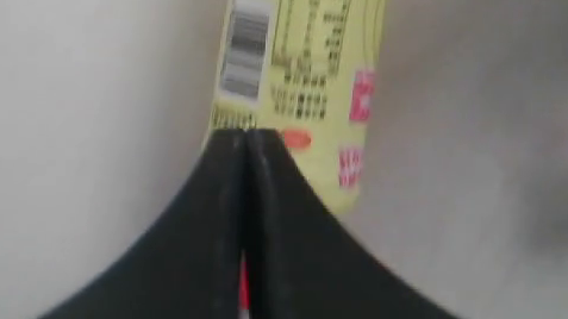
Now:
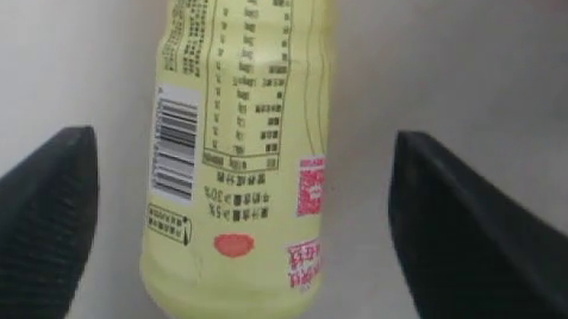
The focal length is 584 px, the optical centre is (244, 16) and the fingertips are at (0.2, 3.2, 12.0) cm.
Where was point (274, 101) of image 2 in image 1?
[339, 12]
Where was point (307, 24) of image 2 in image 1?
out of view
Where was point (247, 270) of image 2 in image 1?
[304, 163]
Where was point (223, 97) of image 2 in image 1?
[295, 5]
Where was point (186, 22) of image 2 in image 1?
out of view
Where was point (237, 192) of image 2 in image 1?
[301, 92]
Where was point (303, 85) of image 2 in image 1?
[364, 0]
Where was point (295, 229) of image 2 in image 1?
[346, 133]
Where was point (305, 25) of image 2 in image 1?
out of view
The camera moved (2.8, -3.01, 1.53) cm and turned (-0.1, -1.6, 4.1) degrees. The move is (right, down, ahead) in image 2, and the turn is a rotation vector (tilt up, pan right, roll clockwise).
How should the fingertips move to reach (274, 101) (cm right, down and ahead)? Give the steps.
Match in image 1: (339, 12)
Lens distortion: small
With the camera's turn undone = (339, 12) rotated by (0.1, 1.6, -4.1) degrees = (355, 4)
Parallax in y = 4 − 101 = -97 px
Pixels from centre = 4 − 16 = -12 px
Depth = (focal length × move down − pixels from centre × move ahead) / parallax = (584 × (-3.01) − (-12) × 1.53) / (-97) = (-1757.84 − (-18.36)) / (-97) = -1739.48 / (-97) = 17.9 cm
Right of the camera = (x − centre x) × depth / focal length = (274 − 244) × 17.9 / 584 = 0.9 cm
Down from the camera = (y − centre y) × depth / focal length = (101 − 16) × 17.9 / 584 = 2.6 cm
Offset = (right, down, depth) − fingertips = (0.9, 2.6, 17.9) − (0.2, 3.2, 12.0) = (0.7, -0.6, 5.9) cm
If I closed now, would that point be between the fingertips? no
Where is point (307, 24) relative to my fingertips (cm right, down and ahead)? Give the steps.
Match in image 1: out of view, so can't triangulate
Depth ≈ 17.8 cm
Right of the camera = (x − centre x) × depth / focal length = (307 − 244) × 17.8 / 584 = 1.9 cm
Down from the camera = (y − centre y) × depth / focal length = (24 − 16) × 17.8 / 584 = 0.2 cm
Offset = (right, down, depth) − fingertips = (1.9, 0.2, 17.8) − (0.2, 3.2, 12.0) = (1.7, -3.0, 5.8) cm
If I closed now, would that point be between the fingertips? no
